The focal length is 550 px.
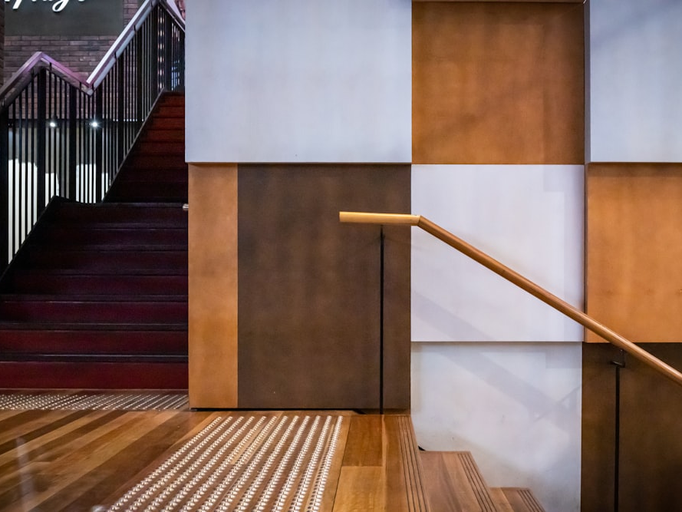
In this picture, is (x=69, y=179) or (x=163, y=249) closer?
(x=163, y=249)

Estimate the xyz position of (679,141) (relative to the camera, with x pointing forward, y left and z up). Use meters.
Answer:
(2.35, -1.43, 0.48)

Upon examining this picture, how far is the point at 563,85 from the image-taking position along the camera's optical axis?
2438 mm

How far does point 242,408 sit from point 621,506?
1770 millimetres

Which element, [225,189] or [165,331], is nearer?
[225,189]

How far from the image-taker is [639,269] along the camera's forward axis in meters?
2.41

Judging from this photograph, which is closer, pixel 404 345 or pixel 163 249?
pixel 404 345

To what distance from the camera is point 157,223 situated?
3966 mm

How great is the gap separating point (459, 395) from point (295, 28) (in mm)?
1766

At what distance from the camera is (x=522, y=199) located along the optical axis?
243 cm

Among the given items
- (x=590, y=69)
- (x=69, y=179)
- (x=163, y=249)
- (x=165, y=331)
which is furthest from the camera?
(x=69, y=179)

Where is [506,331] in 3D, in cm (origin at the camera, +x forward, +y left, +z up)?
(244, -73, -33)

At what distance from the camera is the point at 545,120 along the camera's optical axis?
2441 millimetres

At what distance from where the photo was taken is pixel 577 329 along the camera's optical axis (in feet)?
7.98

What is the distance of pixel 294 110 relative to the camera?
7.77 feet

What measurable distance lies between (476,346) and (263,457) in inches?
44.1

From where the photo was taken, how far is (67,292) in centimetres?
347

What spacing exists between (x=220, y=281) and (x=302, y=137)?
717 mm

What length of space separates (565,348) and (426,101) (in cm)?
127

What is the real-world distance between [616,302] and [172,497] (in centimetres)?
193

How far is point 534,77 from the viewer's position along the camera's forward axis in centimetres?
244

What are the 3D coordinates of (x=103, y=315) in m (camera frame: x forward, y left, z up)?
(3.26, 1.40, -0.35)

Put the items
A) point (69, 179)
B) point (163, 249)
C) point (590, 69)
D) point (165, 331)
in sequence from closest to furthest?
point (590, 69) < point (165, 331) < point (163, 249) < point (69, 179)
